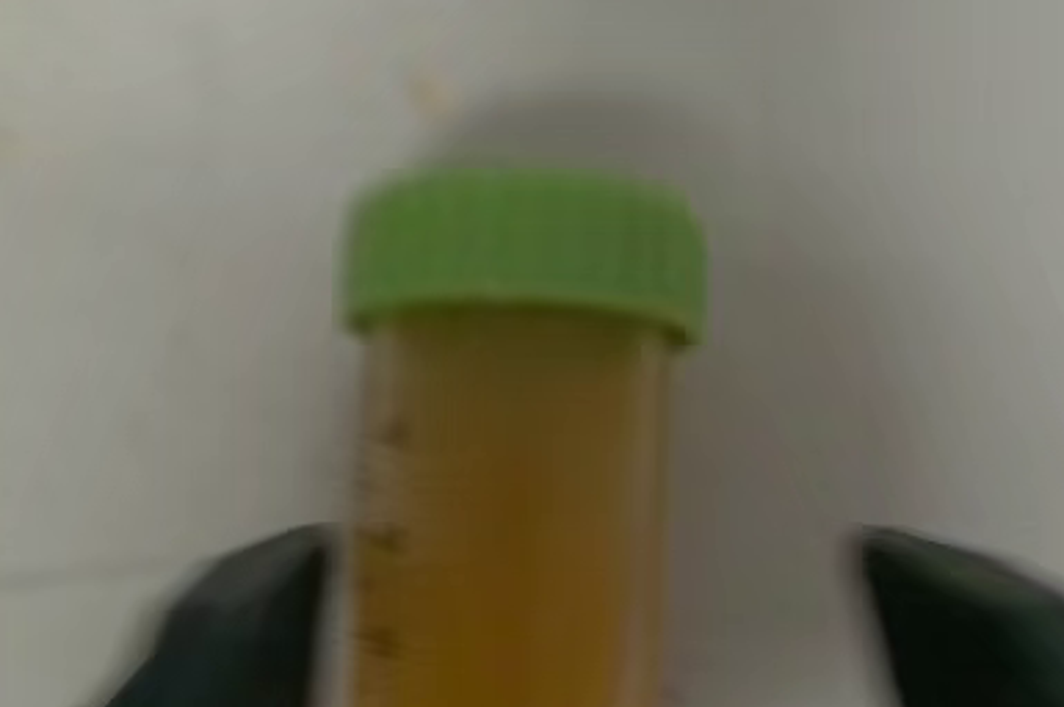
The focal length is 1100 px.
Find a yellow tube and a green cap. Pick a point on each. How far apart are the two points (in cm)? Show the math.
Yellow tube: at (504, 567), depth ≈ 9.3 cm
Green cap: at (609, 244), depth ≈ 9.4 cm
Offset in the image plane ≈ 2.9 cm
Depth offset = 9.4 - 9.3 = 0.1 cm
Straight-line distance = √(offset in the image plane² + depth offset²) = √(2.9² + 0.1²) = 2.9 cm
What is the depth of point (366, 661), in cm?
9.7
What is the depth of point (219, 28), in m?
0.118
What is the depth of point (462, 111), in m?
0.118
